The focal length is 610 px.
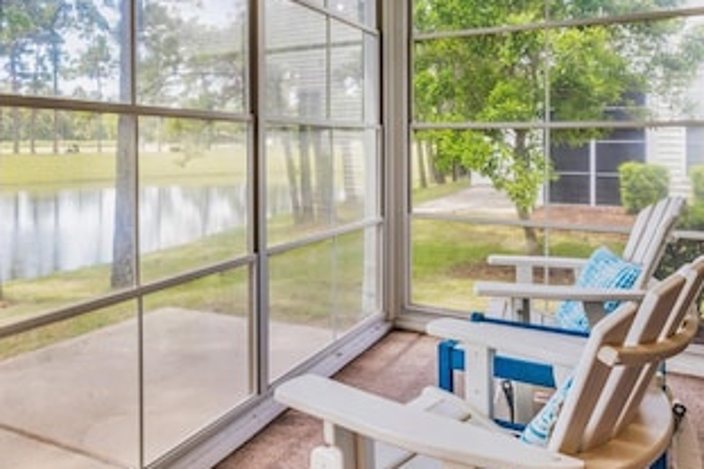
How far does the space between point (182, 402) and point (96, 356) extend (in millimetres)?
508

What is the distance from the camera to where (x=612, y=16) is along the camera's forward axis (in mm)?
3409

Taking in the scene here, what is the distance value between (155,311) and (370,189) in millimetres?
2001

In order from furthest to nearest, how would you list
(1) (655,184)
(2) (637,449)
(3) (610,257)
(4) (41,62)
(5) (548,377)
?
1. (1) (655,184)
2. (3) (610,257)
3. (5) (548,377)
4. (4) (41,62)
5. (2) (637,449)

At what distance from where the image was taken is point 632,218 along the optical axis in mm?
3513

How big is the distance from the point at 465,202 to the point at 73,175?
2.69m

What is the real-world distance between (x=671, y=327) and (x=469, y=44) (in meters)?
2.83

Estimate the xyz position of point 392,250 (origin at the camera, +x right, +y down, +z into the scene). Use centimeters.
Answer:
(24, 8, 409)

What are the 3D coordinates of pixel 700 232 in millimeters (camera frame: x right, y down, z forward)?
(1804, -44, 3462)

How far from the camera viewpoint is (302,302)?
3.16 m

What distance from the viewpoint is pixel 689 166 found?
342 cm

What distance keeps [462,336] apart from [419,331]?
2.13 m

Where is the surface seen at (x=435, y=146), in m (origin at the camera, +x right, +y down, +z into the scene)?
(0.52, -0.59, 3.96)

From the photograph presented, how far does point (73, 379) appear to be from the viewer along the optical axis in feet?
5.83

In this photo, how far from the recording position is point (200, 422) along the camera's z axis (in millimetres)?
2378

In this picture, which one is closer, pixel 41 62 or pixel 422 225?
pixel 41 62

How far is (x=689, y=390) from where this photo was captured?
331 cm

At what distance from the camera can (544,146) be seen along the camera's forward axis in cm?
365

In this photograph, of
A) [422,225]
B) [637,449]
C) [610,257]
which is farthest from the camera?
[422,225]

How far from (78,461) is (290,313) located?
4.43ft

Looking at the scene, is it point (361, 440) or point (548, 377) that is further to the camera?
point (548, 377)

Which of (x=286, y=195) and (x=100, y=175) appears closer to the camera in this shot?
(x=100, y=175)

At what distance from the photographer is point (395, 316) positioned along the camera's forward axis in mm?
4154
